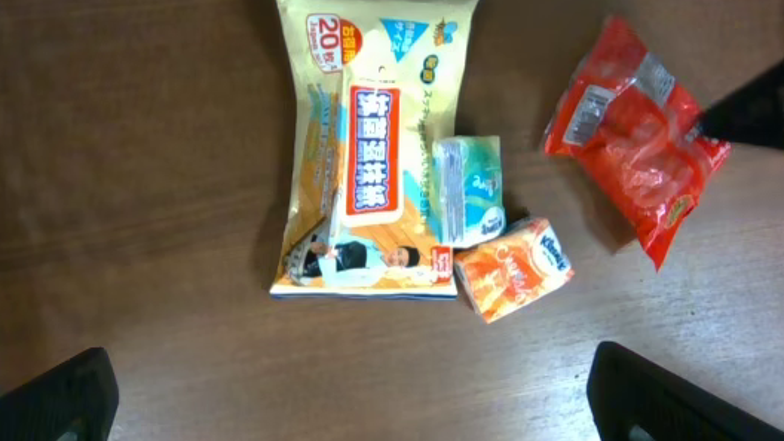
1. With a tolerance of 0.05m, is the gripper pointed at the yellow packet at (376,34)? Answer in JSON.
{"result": true}
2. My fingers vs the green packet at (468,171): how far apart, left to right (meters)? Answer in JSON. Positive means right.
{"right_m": 0.074}
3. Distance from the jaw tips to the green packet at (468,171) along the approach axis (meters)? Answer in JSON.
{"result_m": 0.223}
